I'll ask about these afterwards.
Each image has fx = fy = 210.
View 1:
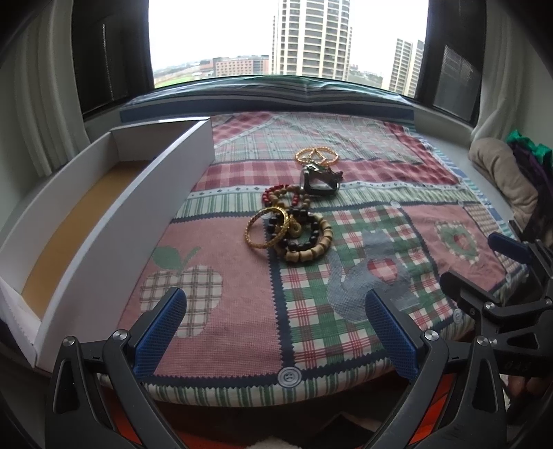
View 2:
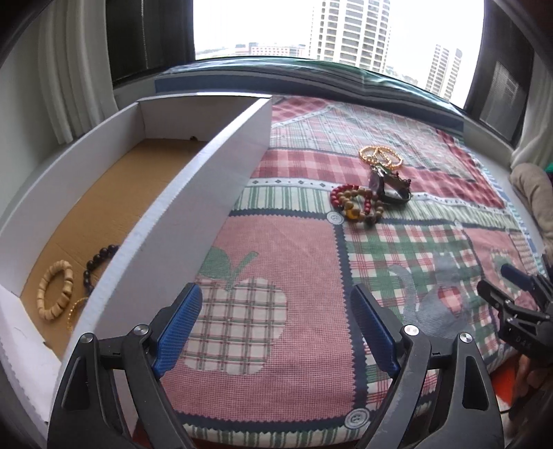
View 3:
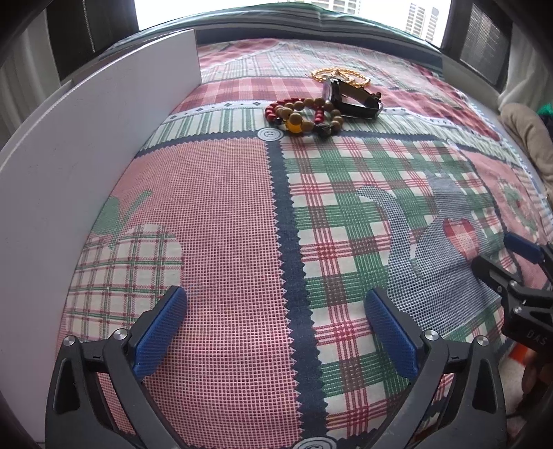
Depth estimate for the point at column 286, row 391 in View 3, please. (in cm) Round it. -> 8 centimeters
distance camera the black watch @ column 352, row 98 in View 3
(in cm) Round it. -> 23 centimeters
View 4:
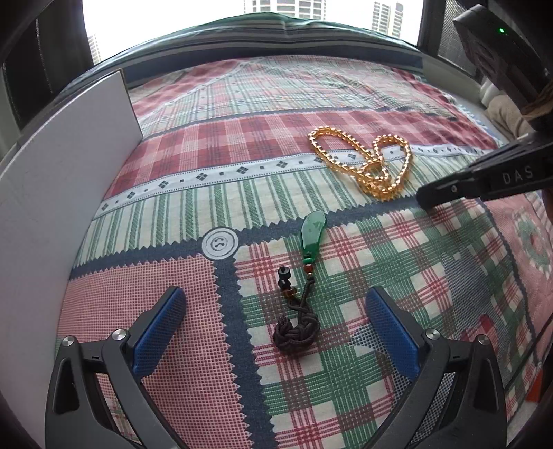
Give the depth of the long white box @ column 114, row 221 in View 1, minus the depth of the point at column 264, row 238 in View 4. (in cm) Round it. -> 5 centimeters
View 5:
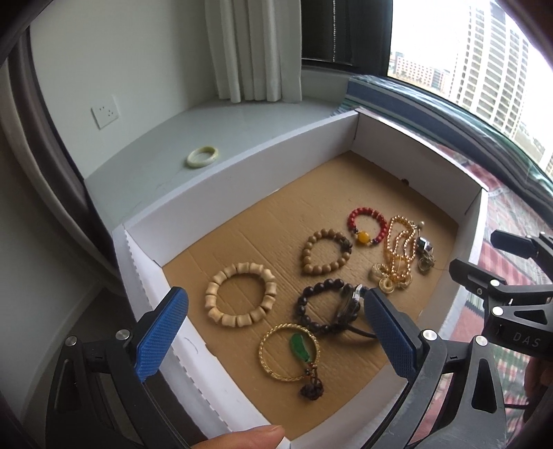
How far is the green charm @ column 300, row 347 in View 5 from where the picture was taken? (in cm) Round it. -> 21 centimeters
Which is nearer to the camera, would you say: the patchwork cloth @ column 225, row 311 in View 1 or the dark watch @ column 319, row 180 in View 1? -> The patchwork cloth
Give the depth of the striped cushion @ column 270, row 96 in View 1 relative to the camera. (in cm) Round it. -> 64 centimeters
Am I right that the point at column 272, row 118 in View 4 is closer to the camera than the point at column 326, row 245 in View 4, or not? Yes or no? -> No
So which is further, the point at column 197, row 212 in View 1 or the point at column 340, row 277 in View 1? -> The point at column 197, row 212 in View 1
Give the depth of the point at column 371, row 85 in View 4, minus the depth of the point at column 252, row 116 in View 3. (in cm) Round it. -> 13 centimeters
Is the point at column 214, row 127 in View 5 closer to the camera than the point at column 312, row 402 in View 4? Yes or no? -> No
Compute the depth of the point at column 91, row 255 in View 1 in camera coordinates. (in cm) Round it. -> 15 centimeters
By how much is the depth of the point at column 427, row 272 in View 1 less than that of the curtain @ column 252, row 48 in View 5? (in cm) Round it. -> 26 centimeters
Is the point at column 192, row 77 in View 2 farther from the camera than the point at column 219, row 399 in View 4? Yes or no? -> Yes
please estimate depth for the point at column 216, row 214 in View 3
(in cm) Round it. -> 13 centimeters
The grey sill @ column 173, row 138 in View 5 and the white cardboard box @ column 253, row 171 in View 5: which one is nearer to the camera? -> The white cardboard box
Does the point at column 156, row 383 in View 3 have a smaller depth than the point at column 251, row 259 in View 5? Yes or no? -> Yes
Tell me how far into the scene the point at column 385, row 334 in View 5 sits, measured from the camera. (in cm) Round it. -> 8 centimeters
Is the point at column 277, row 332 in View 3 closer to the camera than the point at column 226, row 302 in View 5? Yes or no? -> Yes
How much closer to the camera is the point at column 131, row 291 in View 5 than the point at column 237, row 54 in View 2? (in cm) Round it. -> 43 centimeters
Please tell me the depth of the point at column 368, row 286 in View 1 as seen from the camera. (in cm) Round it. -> 24 centimeters
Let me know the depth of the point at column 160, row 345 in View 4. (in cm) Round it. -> 7 centimeters
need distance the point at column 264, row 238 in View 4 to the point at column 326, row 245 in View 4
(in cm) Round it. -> 4 centimeters
